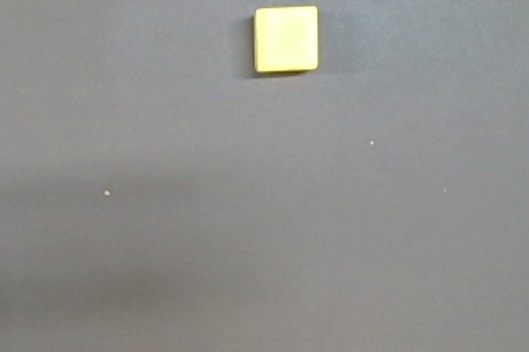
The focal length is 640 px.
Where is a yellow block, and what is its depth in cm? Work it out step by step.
Pixel: (288, 40)
Endpoints: (285, 7), (285, 73)
Apparent size = 73 − 7 = 66 px
Physical size ≈ 5.2 cm
Depth = focal length × physical size ÷ apparent size = 640 × 5.2 ÷ 66 = 50.4 cm
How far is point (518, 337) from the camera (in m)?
0.618
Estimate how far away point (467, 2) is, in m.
0.550
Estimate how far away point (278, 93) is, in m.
0.573
